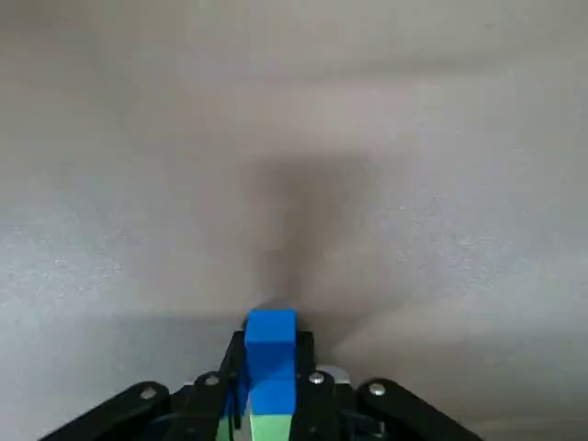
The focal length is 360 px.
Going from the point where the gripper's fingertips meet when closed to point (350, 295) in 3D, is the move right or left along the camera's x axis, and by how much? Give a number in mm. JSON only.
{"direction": "right", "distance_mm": 31}

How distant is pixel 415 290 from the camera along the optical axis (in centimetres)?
14.6

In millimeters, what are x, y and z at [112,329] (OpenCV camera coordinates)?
(-80, 47, 154)

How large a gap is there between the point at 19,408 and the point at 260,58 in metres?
0.194

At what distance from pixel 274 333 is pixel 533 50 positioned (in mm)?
133

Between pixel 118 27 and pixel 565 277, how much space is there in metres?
0.190

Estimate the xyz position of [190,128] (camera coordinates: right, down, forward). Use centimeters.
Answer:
(-3.7, -3.3, 12.5)

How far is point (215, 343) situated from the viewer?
0.511ft

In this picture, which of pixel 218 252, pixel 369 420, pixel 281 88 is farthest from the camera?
pixel 218 252

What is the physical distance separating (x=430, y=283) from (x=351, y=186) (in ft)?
0.175

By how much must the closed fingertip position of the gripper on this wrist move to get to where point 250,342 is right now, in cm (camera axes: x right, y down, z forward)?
(-0.8, -1.0, -2.3)

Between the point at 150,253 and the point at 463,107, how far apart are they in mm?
128

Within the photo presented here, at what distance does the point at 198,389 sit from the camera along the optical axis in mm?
104

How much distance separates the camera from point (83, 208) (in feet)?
0.444

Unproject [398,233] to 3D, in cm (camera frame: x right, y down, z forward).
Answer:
(4.0, 0.5, 13.8)

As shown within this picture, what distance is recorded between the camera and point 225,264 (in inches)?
5.63

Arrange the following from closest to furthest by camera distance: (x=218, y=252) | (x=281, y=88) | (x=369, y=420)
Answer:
(x=369, y=420)
(x=281, y=88)
(x=218, y=252)

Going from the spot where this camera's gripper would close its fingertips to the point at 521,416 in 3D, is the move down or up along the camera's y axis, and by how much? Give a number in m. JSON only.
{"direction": "down", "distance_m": 0.038}

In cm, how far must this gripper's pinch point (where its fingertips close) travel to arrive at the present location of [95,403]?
9.3

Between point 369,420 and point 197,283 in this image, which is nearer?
point 369,420

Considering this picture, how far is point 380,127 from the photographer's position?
12.4 centimetres

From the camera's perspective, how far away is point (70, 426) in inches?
3.52

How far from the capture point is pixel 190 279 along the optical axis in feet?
0.477

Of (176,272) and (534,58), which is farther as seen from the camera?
(176,272)

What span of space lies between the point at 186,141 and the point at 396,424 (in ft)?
0.358

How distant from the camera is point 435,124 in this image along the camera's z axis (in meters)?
0.124
